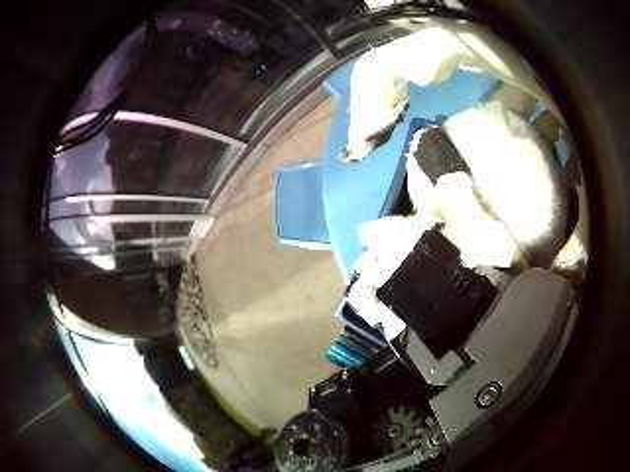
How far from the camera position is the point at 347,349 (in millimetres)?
405

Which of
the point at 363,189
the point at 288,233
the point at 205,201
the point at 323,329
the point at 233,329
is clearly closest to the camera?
the point at 363,189

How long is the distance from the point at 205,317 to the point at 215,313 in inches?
41.76

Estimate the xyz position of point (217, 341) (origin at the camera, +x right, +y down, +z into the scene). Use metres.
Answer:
(-2.689, 3.034, 3.121)

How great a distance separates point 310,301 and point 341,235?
1215 millimetres

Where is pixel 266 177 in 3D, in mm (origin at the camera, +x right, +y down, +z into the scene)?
(-513, -606, 1544)

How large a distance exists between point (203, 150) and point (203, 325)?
16.080 feet

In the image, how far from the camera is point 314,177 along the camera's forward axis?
2.350 ft

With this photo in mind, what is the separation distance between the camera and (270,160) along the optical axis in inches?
58.72

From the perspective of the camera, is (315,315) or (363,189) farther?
(315,315)

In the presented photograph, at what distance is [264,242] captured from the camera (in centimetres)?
164.2

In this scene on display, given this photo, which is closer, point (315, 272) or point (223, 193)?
point (315, 272)

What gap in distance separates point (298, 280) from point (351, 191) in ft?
4.103

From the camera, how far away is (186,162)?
124.5 centimetres

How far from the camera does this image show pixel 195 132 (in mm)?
1006

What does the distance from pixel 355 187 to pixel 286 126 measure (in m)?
1.401

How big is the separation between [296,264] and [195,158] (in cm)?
162.6

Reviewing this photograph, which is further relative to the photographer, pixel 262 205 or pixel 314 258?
pixel 262 205

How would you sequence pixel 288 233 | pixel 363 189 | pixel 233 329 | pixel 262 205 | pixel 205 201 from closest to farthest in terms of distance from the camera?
pixel 363 189
pixel 288 233
pixel 262 205
pixel 205 201
pixel 233 329

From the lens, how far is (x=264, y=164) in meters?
1.547

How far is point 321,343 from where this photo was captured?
4.394ft

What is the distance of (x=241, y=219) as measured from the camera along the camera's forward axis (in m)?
1.868

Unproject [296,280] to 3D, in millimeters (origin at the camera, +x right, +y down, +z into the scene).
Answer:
(-171, 469, 1444)
